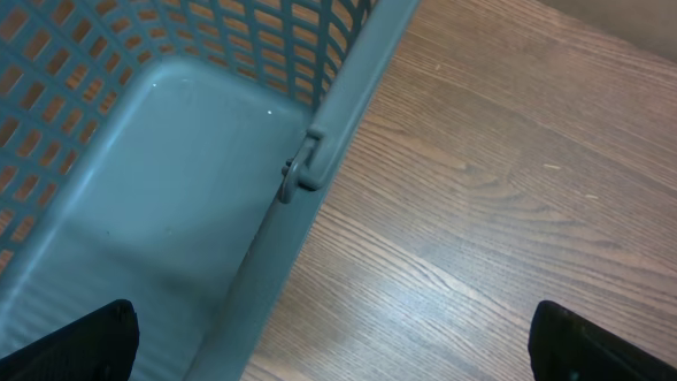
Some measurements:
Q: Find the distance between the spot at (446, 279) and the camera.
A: Approximately 40.0cm
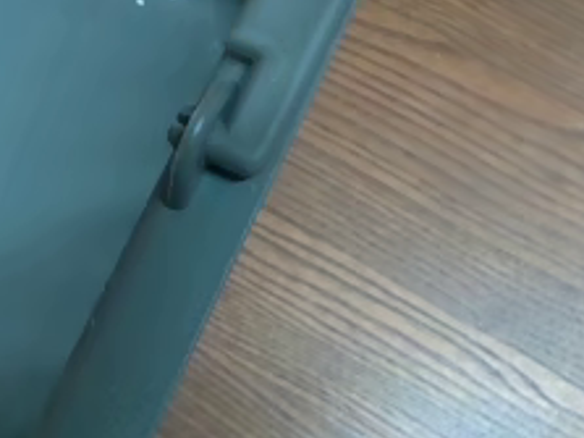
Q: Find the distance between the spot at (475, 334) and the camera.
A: Approximately 40.7cm
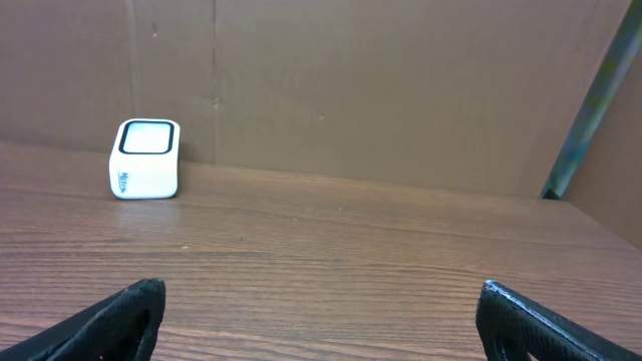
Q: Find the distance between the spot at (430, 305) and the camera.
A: Approximately 36.2cm
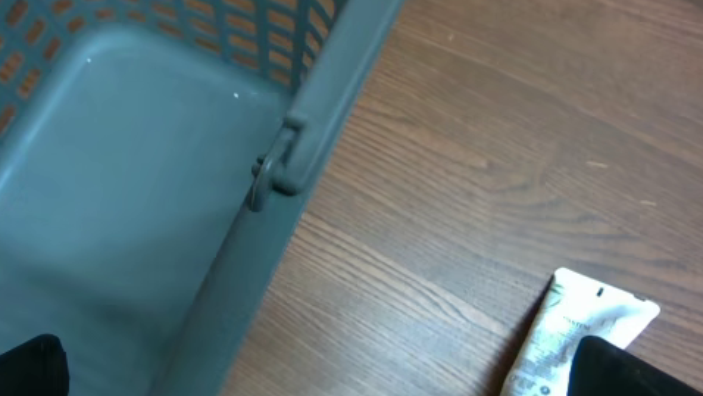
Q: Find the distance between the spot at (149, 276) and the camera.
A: Approximately 36.6cm
